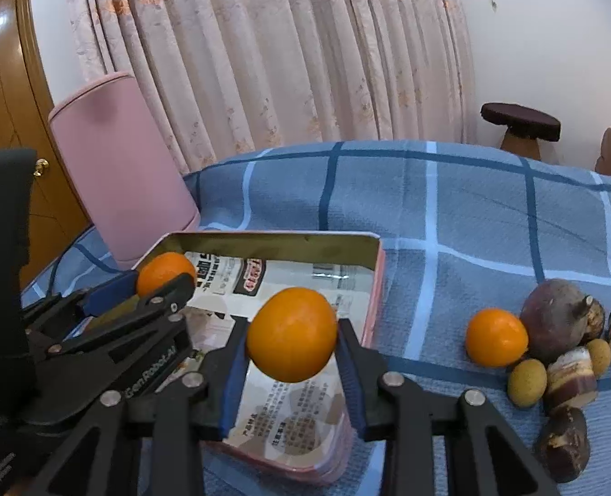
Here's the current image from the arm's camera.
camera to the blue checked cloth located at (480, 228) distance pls The blue checked cloth located at (480, 228) sits about 21.5 cm away.
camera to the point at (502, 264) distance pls The point at (502, 264) sits about 19.1 cm away.
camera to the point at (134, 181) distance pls The point at (134, 181) sits about 26.0 cm away.
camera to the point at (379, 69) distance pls The point at (379, 69) sits about 114.9 cm away.
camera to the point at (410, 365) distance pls The point at (410, 365) sits about 15.0 cm away.
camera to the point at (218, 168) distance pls The point at (218, 168) sits about 36.0 cm away.
